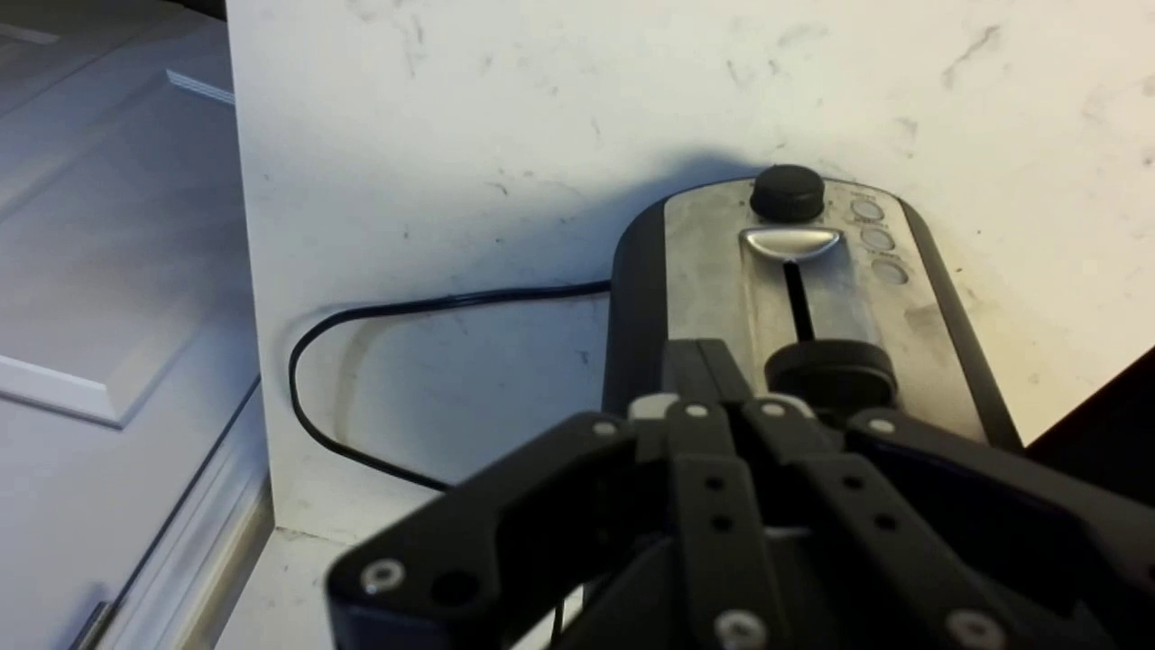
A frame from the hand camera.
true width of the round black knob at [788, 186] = 2.7 centimetres
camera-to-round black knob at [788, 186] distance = 26.3 centimetres
